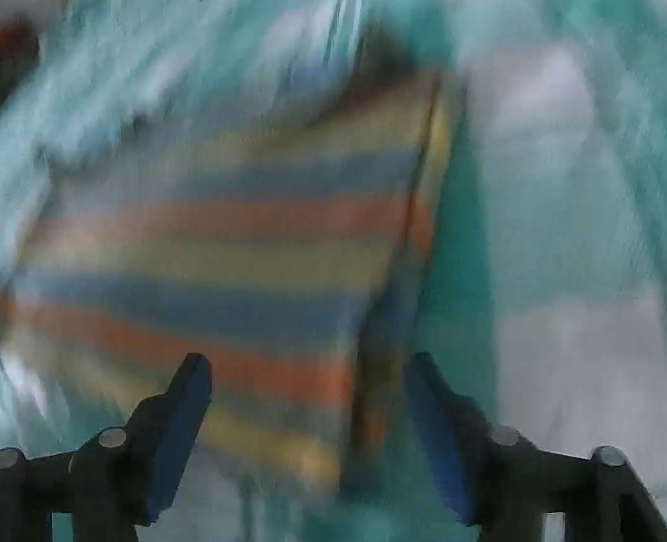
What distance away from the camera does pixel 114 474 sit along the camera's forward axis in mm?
59

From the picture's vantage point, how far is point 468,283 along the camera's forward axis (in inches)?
5.64

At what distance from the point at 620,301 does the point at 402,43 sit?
0.664 ft

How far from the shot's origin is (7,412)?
199 millimetres

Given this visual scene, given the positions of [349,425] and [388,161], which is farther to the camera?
[388,161]

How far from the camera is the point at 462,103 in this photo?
0.18 m

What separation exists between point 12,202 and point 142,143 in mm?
302

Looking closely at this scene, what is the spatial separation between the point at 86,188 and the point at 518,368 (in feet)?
1.17

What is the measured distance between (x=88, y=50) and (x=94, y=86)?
18.11 inches

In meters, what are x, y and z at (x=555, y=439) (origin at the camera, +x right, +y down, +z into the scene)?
(0.075, 0.056, 0.106)

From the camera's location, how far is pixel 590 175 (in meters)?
0.14

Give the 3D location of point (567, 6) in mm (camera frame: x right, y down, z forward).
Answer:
(164, -174, 181)

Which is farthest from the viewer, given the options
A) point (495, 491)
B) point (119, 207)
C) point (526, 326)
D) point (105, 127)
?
point (105, 127)

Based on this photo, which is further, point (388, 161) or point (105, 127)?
point (105, 127)

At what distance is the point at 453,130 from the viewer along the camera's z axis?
0.17m

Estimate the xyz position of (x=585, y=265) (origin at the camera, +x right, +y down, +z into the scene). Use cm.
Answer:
(9.7, -0.1, 12.6)

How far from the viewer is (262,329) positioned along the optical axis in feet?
0.54

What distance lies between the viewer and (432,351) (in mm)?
136

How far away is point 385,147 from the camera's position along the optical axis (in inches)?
7.22

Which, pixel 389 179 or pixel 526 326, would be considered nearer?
pixel 526 326

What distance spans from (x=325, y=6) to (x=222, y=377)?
0.34 metres

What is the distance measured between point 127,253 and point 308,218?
4.85 inches

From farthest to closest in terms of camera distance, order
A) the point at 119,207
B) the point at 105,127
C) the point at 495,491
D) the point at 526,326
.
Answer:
the point at 105,127
the point at 119,207
the point at 526,326
the point at 495,491
